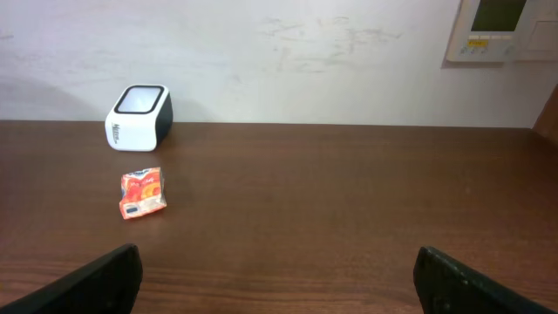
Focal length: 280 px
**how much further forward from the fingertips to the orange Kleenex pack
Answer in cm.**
22.2 cm

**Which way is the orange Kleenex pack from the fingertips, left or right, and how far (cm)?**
16.8 cm left

